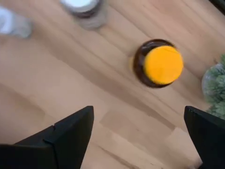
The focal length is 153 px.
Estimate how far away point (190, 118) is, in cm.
9.8
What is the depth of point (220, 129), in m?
0.072
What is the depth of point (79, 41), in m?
0.306
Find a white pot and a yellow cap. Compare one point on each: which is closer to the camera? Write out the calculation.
White pot: pixel (207, 86), depth ≈ 26.4 cm
Yellow cap: pixel (160, 64), depth ≈ 18.8 cm
Depths: 18.8 < 26.4
Closer to the camera: yellow cap
